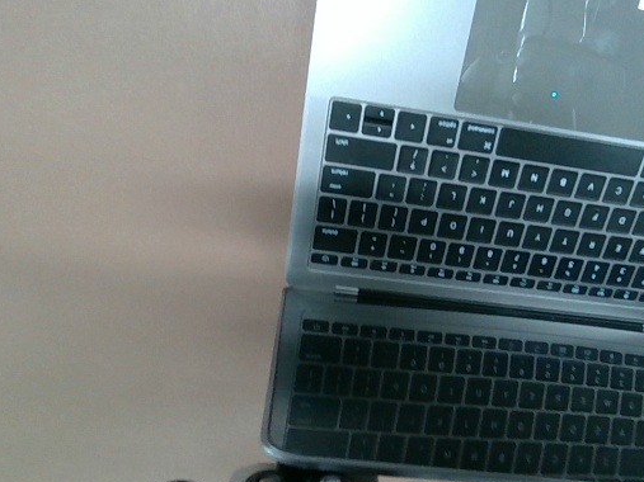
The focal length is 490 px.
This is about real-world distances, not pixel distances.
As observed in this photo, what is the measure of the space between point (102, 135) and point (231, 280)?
0.114 meters

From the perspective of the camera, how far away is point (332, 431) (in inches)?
6.83

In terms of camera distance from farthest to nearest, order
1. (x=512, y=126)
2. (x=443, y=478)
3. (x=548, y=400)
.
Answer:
(x=512, y=126), (x=548, y=400), (x=443, y=478)

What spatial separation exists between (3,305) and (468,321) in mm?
298

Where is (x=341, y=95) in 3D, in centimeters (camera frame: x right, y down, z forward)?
(1.1, -8.1, 27.7)

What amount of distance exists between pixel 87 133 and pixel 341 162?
0.478 ft

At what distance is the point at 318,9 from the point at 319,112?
2.06 inches

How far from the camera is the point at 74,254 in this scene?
31.0 centimetres

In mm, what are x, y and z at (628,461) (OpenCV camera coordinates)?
(130, 93, 198)

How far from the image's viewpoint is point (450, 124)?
28.2cm

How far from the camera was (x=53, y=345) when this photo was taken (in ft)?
1.086

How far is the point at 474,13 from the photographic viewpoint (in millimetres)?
263

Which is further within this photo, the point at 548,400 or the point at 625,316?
the point at 625,316

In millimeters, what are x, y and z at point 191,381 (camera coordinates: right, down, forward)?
(-91, 98, 342)

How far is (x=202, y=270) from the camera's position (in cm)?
31.5

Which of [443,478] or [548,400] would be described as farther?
[548,400]

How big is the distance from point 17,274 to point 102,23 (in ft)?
0.532

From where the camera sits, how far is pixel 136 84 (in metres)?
0.278

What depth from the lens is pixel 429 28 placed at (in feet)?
0.871

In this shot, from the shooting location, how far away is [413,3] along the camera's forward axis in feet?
0.858

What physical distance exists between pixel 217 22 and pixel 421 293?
200mm

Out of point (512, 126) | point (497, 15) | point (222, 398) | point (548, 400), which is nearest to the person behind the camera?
point (548, 400)

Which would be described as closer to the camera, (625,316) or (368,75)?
(368,75)
